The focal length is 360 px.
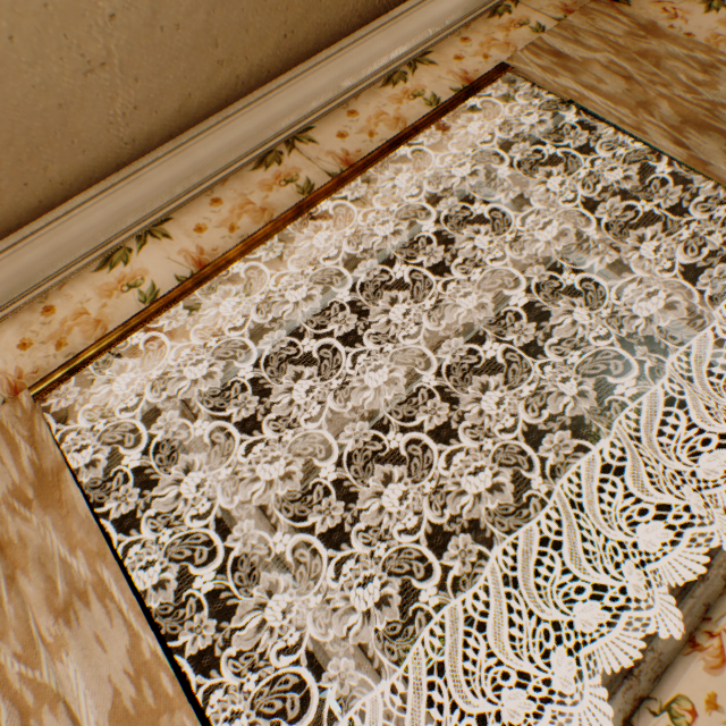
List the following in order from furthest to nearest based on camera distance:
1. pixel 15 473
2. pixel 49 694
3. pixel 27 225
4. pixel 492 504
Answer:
pixel 492 504 > pixel 27 225 > pixel 15 473 > pixel 49 694

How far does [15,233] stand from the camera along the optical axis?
1.47 meters

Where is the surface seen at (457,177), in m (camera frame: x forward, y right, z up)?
(1.69, 0.44, 0.86)

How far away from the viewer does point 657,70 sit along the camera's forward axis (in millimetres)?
1651

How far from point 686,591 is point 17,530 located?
6.46 feet

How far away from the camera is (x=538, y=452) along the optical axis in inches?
1168

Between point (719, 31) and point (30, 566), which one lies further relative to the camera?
point (719, 31)

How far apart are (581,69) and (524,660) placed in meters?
12.9

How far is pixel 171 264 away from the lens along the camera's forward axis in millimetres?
1516

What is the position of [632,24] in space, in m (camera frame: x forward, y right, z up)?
(1.76, 1.31, 1.64)

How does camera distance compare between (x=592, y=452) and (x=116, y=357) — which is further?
(x=592, y=452)

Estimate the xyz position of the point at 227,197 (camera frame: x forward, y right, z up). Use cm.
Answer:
(164, -61, 74)

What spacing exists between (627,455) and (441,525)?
25896 millimetres

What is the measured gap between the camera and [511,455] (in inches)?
1518

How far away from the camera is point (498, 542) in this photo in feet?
44.3

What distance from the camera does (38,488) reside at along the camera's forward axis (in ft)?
3.59

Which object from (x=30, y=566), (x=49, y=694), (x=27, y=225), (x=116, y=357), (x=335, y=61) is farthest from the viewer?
(x=335, y=61)

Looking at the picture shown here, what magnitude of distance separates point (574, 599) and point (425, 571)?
18.6 m

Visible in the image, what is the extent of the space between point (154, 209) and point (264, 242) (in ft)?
1.86

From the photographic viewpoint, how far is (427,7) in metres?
1.93

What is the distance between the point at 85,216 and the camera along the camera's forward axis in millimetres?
1521

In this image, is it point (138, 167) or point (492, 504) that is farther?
point (492, 504)

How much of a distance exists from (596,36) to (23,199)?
264 centimetres
